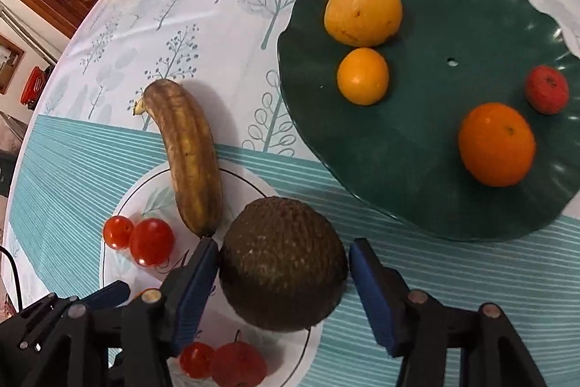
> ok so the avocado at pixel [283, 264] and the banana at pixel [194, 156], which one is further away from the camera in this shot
That would be the banana.
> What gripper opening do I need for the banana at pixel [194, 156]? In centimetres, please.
Looks like 3.2 centimetres.
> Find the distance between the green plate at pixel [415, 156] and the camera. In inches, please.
5.6 inches or so.
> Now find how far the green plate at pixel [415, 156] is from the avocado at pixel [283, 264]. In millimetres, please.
Best guess: 98 millimetres.
